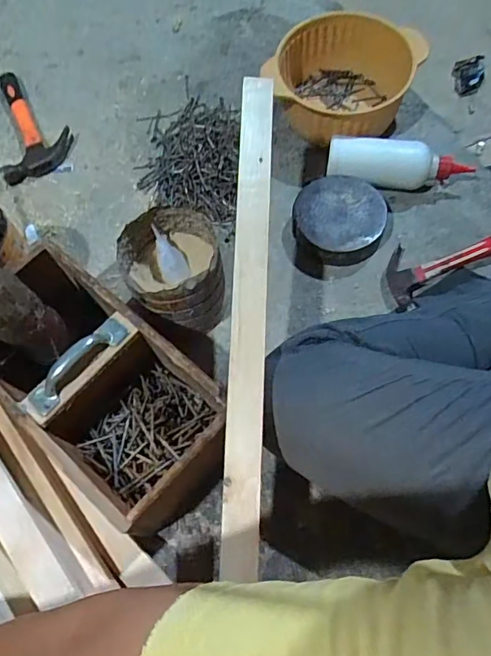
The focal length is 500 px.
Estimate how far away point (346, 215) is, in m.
0.724
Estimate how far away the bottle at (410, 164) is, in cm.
75.7
